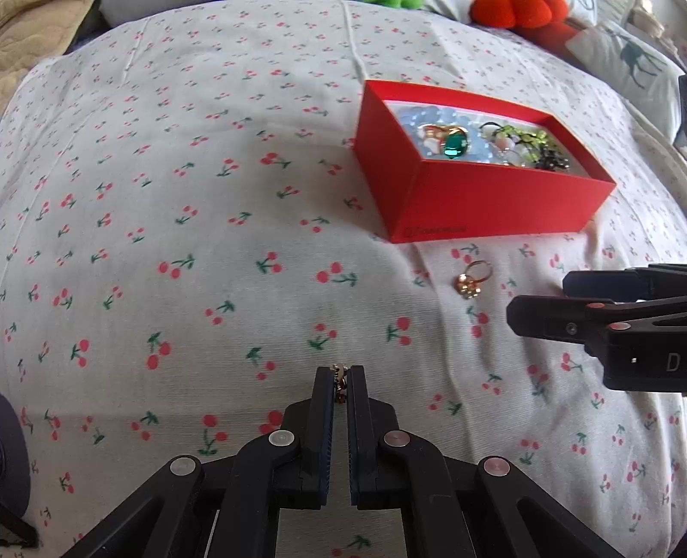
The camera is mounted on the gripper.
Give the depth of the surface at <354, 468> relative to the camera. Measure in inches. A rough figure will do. 3
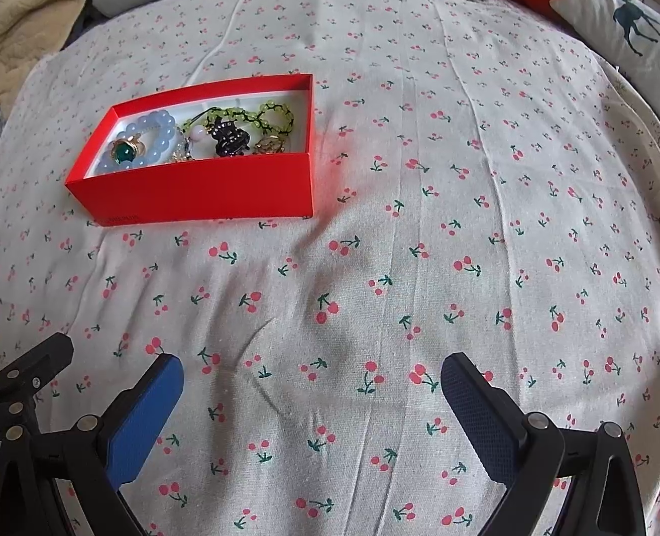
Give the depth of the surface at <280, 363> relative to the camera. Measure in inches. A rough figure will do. 6
